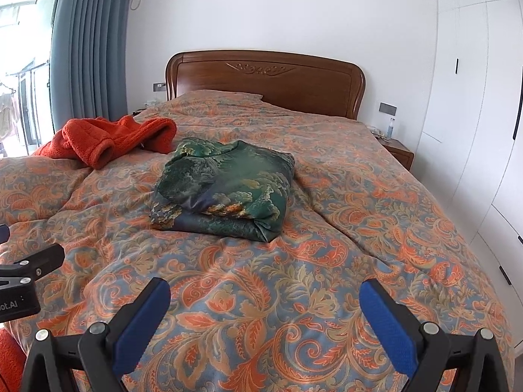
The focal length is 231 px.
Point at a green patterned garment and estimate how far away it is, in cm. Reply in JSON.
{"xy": [227, 191], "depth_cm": 39.4}
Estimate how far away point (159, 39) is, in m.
1.67
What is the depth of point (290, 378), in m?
0.20
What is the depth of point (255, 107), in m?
1.60
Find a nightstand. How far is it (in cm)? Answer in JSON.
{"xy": [396, 150], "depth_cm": 173.5}
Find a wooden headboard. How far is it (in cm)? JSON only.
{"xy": [265, 79], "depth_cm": 177.1}
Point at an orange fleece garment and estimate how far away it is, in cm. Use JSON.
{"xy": [114, 139], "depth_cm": 69.8}
